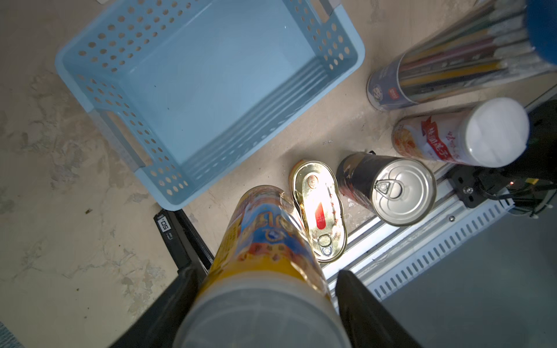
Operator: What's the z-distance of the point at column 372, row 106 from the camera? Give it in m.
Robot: It's about 0.308 meters away.
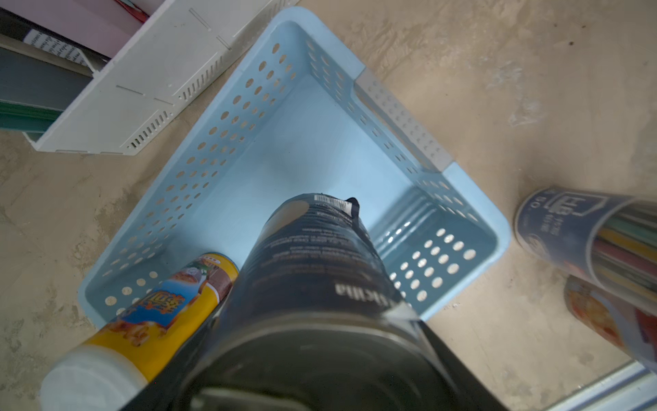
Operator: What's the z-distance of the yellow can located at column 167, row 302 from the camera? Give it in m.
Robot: It's about 0.182 meters away.
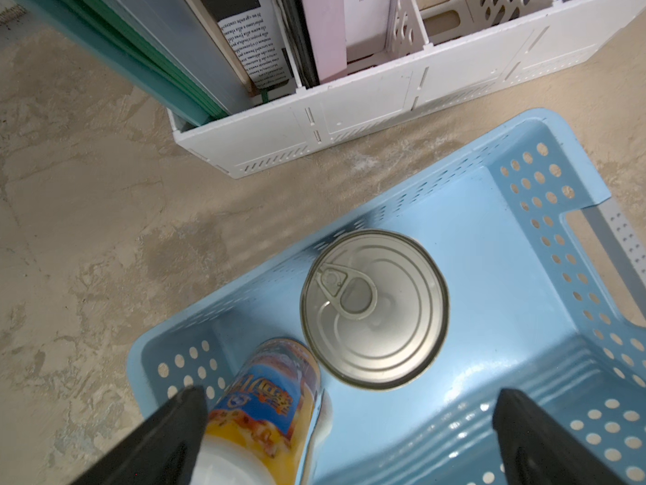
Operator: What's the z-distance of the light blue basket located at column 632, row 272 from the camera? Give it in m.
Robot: It's about 0.158 meters away.
